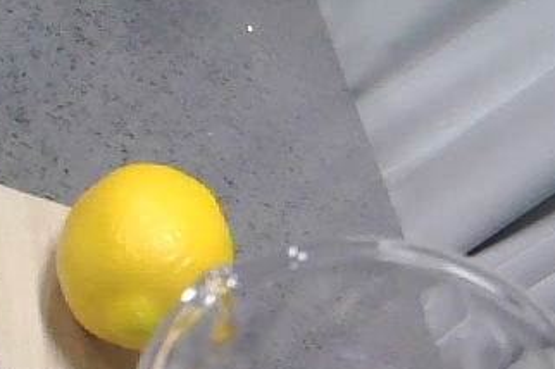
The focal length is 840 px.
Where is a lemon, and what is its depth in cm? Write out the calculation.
Pixel: (147, 230)
Endpoints: (70, 311), (202, 184)
Apparent span = sqrt((202 - 70)^2 + (311 - 184)^2) = 183 px
Real span ≈ 6.9 cm
Distance from the camera = focal length * real span / apparent span = 840 * 6.9 / 183 = 31.7 cm
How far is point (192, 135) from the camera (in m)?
0.510
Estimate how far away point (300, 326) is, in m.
0.113
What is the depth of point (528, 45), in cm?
70.3
